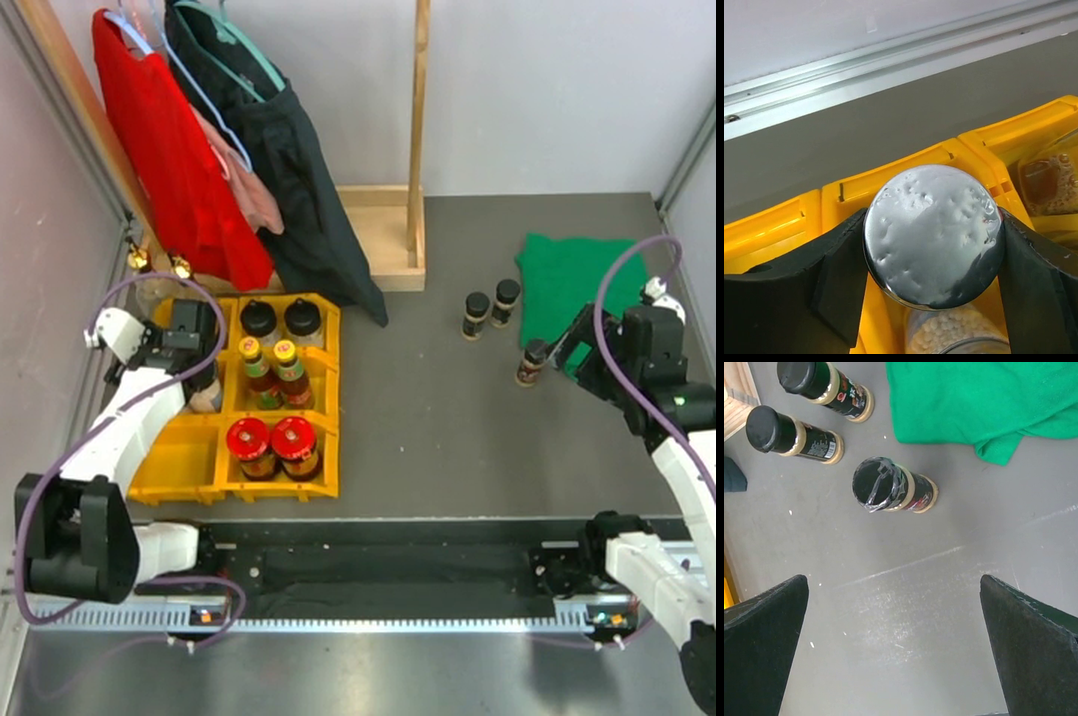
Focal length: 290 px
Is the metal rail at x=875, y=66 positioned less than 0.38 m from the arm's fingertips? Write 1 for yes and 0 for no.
1
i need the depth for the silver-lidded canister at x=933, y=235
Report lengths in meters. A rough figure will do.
About 0.11 m from the camera.
